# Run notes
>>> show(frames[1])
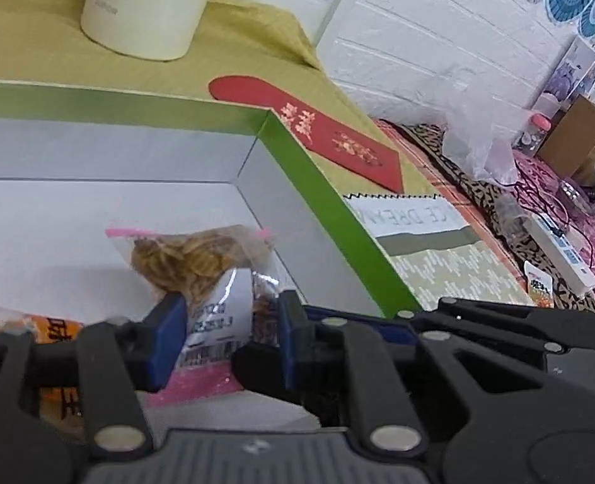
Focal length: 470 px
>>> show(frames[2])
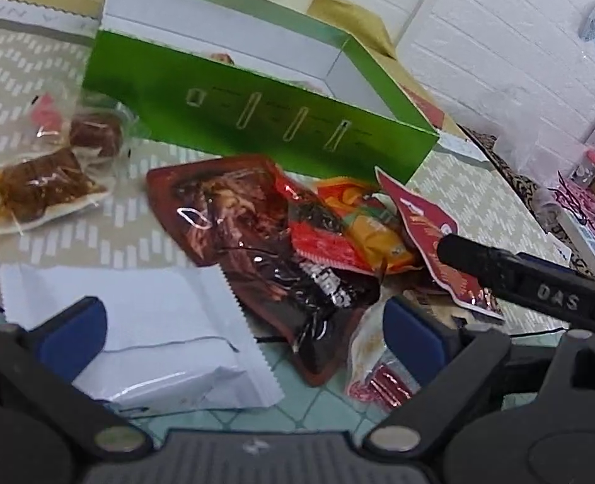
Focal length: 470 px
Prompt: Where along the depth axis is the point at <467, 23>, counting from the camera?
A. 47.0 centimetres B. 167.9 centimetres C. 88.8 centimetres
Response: C.

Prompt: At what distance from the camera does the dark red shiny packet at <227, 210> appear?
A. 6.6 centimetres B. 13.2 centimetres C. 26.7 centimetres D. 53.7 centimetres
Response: C.

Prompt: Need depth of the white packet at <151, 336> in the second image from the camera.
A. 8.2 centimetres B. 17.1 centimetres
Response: B.

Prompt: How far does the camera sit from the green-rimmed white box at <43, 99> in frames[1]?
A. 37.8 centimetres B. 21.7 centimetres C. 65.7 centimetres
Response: B.

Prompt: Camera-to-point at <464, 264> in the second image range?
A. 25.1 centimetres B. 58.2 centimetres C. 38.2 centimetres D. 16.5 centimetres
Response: A.

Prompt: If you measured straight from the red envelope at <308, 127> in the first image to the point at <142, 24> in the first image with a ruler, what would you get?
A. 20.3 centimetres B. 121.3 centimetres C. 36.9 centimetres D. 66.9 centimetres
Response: A.

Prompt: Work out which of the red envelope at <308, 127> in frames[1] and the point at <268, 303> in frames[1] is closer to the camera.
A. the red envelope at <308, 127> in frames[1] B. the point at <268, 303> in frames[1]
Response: B.

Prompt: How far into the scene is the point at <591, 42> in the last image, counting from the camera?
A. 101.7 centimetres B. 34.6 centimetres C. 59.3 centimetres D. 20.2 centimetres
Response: A.

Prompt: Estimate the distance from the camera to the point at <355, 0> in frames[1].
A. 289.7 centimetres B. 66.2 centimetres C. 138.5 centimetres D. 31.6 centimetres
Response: B.

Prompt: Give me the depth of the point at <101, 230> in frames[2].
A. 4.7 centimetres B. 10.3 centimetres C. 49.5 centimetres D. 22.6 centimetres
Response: D.

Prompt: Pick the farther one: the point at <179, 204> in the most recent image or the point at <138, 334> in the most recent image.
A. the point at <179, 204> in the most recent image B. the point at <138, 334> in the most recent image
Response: A.

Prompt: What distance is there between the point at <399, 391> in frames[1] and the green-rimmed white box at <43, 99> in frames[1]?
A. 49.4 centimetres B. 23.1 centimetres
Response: B.

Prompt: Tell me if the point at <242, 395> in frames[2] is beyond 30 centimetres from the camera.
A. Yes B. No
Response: B.

